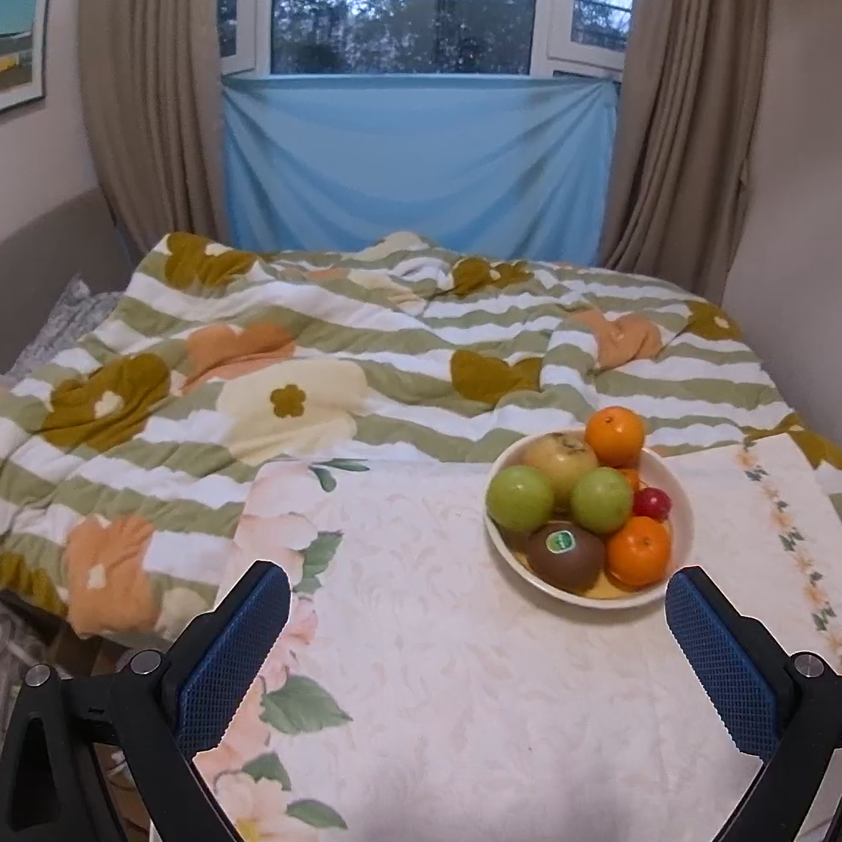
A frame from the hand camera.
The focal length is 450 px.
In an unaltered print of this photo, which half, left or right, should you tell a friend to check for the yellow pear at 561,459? right
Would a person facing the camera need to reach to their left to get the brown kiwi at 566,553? yes
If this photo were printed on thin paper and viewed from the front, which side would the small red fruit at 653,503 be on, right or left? right
